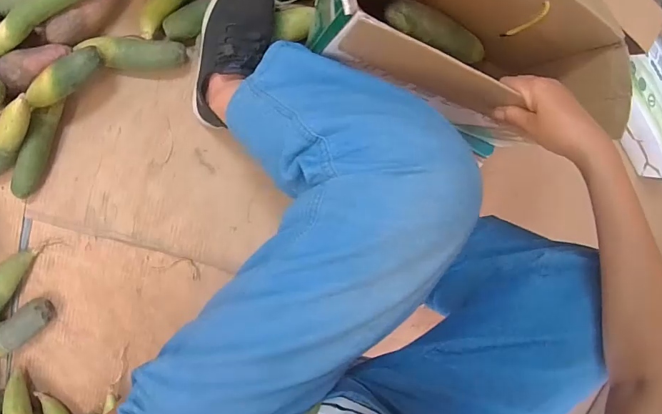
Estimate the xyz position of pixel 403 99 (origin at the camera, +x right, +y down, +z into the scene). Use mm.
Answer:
(58, -82, 331)

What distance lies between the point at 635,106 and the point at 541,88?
26.24 inches

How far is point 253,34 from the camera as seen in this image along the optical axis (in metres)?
0.579

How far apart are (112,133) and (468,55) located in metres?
0.557

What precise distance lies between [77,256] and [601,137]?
2.408 feet

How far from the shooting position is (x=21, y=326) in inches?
22.25

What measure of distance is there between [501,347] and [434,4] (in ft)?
1.382

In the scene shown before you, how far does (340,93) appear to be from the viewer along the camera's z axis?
35.0 centimetres

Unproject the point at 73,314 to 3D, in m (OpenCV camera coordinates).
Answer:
(-0.430, 0.184, 0.635)

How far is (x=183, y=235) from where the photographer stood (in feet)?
2.204

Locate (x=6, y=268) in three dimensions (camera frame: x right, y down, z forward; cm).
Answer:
(-52.5, 10.0, 57.0)

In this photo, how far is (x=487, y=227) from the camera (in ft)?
1.970

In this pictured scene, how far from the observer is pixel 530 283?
16.47 inches

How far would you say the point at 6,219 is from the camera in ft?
1.948

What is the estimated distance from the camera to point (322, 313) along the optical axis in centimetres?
29.4

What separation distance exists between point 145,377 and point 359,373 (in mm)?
245

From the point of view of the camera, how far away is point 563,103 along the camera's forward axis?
36.0 centimetres

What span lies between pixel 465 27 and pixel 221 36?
0.343 meters
